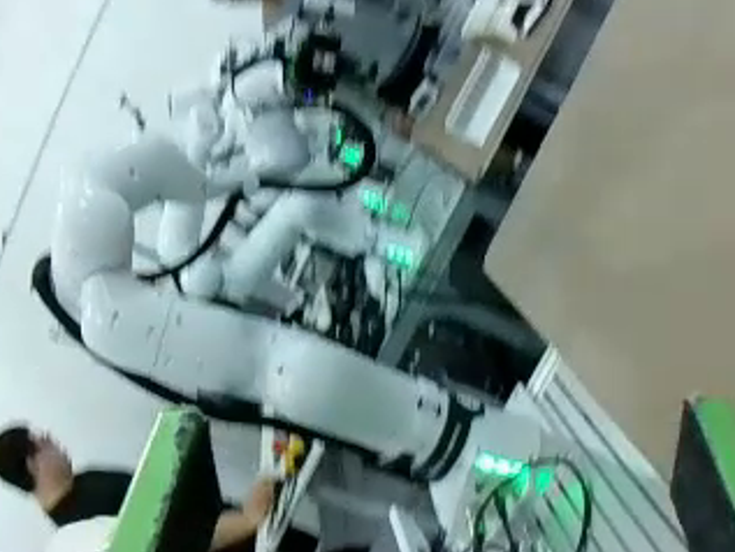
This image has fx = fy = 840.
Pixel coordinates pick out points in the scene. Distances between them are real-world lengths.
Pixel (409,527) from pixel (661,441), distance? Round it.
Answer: about 0.8 m
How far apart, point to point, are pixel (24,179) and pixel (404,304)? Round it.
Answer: about 2.6 m
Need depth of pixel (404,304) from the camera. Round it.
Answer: about 2.3 m
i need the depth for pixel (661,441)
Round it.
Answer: about 0.7 m
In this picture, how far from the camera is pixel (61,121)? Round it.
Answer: about 3.9 m
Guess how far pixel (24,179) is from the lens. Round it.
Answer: about 4.0 m
